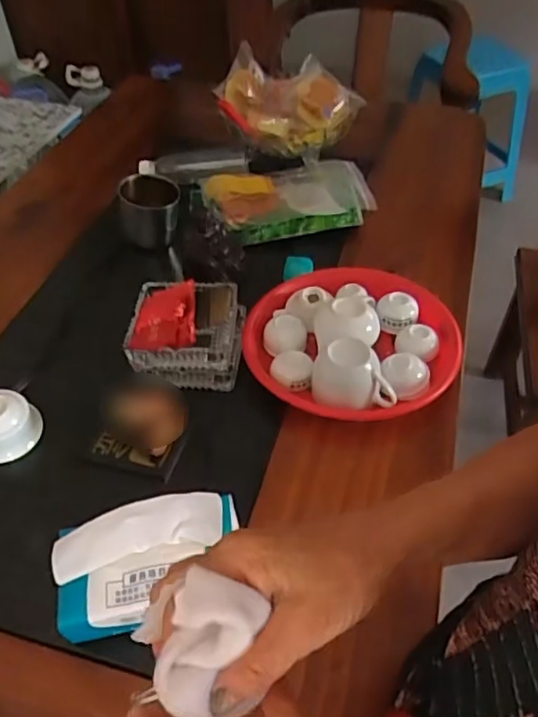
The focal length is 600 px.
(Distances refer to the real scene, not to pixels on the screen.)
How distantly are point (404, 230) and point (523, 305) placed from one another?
1.518 ft

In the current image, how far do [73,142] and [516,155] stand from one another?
1637mm

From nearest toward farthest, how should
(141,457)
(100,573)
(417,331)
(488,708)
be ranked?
(488,708)
(100,573)
(141,457)
(417,331)

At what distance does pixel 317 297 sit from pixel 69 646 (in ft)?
1.540

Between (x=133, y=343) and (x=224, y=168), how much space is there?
448 millimetres

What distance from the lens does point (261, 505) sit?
24.85 inches

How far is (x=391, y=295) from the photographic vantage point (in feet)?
2.499

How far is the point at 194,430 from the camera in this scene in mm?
663

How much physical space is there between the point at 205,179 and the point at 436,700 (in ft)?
2.698

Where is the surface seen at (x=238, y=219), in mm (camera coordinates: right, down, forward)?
(-47, -212, 927)

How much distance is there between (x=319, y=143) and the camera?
3.179ft

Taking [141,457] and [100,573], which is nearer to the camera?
[100,573]

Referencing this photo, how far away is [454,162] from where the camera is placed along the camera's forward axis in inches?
47.05

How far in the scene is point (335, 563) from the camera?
272 mm

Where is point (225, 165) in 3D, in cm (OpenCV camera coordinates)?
(-7.1, -31.7, 100.8)

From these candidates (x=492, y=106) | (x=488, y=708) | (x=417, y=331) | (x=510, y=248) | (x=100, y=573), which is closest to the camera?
(x=488, y=708)

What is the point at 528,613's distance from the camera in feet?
0.911

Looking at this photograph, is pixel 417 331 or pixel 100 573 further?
pixel 417 331

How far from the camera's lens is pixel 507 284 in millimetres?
1603

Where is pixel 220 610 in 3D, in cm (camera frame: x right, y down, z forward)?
(-2.0, 10.5, 24.7)

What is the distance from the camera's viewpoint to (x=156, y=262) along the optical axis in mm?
925

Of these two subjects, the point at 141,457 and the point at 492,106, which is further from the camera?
the point at 492,106

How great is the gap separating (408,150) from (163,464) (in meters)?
0.756
